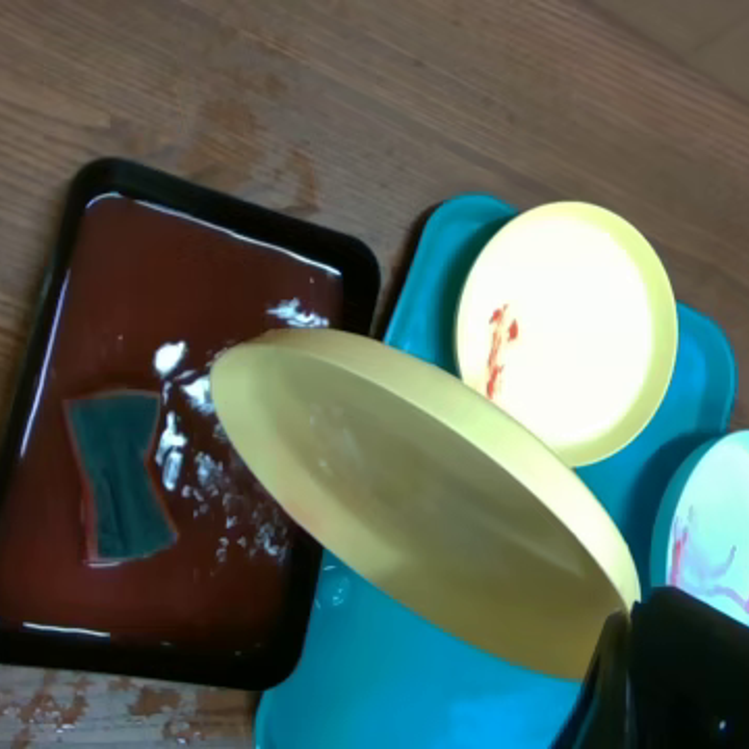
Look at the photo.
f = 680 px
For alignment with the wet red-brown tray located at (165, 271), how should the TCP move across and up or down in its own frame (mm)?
left 89 mm, down 49 mm

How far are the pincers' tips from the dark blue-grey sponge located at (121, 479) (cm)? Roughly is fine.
32 cm

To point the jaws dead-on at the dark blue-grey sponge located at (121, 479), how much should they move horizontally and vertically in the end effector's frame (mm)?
left 111 mm, down 153 mm

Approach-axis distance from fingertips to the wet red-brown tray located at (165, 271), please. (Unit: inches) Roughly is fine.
13 in

